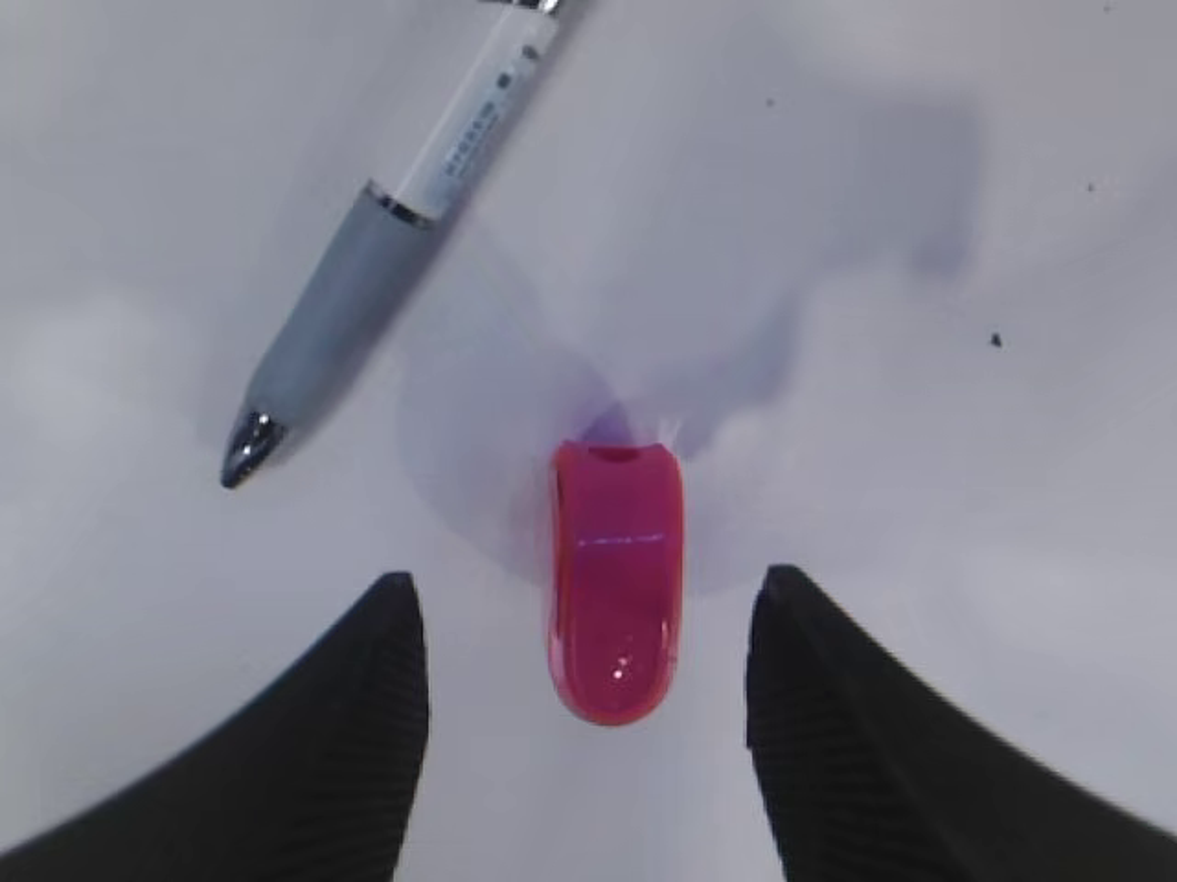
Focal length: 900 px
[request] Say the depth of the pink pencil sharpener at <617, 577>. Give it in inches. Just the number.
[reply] 5.1
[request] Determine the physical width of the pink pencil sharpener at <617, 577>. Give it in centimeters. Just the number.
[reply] 1.8
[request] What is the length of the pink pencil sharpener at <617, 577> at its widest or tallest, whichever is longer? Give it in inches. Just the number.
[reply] 1.6
